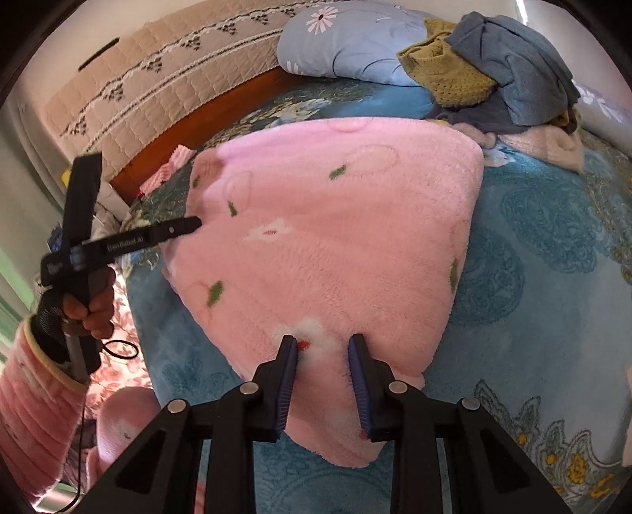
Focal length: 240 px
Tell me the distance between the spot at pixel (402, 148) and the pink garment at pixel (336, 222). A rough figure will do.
Approx. 78 mm
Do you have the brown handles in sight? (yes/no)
No
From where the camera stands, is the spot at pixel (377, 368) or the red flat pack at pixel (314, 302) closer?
Not in the image
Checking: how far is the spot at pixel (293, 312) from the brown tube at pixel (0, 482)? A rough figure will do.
Not visible
